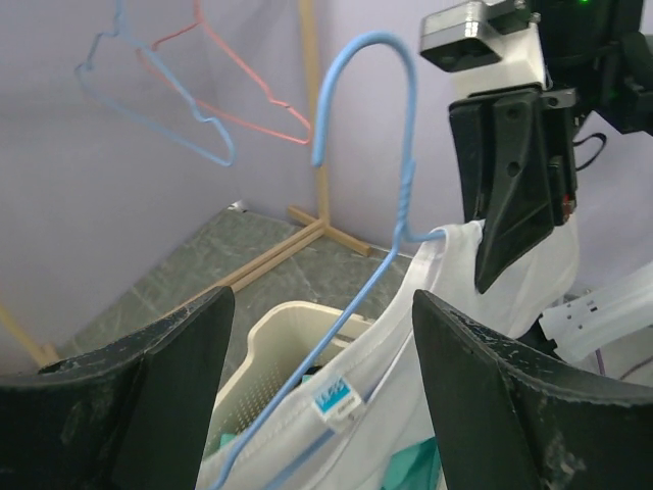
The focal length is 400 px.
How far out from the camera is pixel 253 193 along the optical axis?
1.076 m

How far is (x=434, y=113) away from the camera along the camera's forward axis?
2.315 feet

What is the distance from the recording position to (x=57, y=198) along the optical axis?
681 millimetres

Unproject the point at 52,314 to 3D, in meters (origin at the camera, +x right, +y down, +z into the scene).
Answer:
(-0.504, 0.124, 0.730)

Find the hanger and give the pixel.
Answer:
(404,202)

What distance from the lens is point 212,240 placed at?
3.190 feet

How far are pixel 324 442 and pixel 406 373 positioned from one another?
0.069m

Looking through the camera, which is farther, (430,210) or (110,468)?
(430,210)

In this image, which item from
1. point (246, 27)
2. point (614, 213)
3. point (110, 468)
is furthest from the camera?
point (246, 27)

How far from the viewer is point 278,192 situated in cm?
102.8

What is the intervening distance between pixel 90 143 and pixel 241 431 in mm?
560

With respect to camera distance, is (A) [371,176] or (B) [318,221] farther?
(B) [318,221]

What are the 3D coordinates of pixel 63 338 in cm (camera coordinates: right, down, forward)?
(-50.5, 17.5, 76.2)

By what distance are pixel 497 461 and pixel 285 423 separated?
0.550 ft

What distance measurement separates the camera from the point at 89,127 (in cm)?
69.9

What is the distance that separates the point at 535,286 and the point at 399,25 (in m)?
0.488

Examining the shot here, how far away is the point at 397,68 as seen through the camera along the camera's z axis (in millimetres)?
686

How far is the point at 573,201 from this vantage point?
0.274 metres
